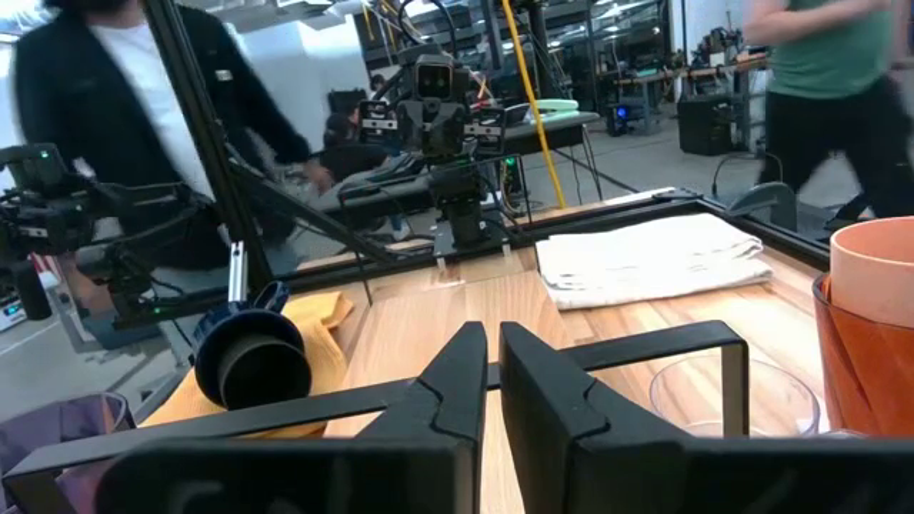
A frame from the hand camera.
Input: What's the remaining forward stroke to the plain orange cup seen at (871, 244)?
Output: 0.133 m
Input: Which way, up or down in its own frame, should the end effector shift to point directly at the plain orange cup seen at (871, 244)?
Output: Down
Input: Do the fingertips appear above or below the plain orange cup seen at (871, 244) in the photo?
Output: Below
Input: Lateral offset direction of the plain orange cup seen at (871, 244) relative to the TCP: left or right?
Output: Right
